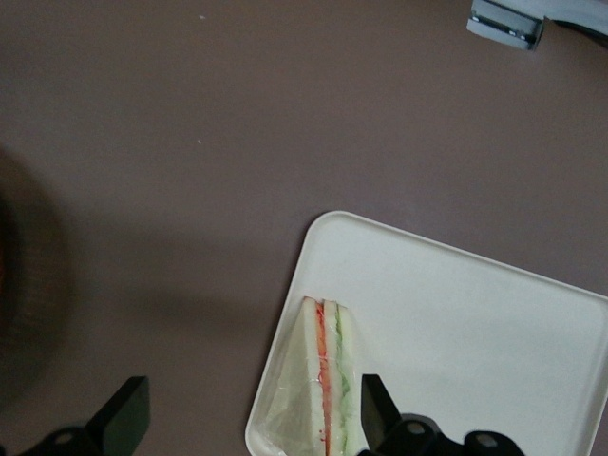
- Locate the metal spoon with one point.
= Metal spoon not found.
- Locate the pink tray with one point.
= Can't see any pink tray.
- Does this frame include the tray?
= Yes.
